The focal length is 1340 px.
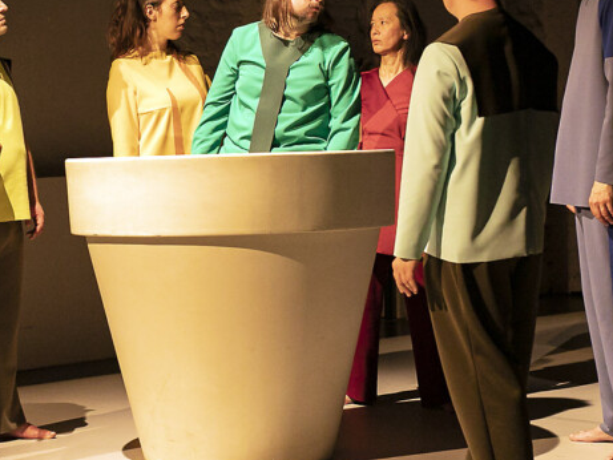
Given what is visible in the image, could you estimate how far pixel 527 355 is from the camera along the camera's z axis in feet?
11.6

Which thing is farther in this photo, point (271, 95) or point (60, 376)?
point (60, 376)

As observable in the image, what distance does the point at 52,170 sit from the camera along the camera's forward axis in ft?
22.6

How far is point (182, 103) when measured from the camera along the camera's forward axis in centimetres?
482

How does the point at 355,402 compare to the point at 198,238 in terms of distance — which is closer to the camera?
the point at 198,238

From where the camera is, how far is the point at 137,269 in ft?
13.1

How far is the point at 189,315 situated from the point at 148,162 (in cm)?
47

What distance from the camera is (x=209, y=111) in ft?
14.7

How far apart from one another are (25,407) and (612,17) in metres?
2.78

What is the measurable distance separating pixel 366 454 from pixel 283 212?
3.22 feet

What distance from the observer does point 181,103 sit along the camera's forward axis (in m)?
4.82

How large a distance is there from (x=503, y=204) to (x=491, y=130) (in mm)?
190

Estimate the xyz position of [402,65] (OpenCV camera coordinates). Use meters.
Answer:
(0.38, -0.66, 5.41)

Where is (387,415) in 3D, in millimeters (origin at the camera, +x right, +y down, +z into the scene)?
(303, 699, 5153)

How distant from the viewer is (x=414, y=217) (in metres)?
3.47

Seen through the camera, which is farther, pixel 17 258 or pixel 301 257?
pixel 17 258

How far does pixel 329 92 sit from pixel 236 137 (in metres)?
0.34

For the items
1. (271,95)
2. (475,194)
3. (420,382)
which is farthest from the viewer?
(420,382)

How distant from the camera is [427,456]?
440 cm

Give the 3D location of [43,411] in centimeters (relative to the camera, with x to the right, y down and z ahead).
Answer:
(-106, 73, 535)

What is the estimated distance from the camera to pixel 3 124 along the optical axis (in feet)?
14.9

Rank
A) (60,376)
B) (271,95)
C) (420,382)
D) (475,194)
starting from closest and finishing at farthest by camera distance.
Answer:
(475,194)
(271,95)
(420,382)
(60,376)

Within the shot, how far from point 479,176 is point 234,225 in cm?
77
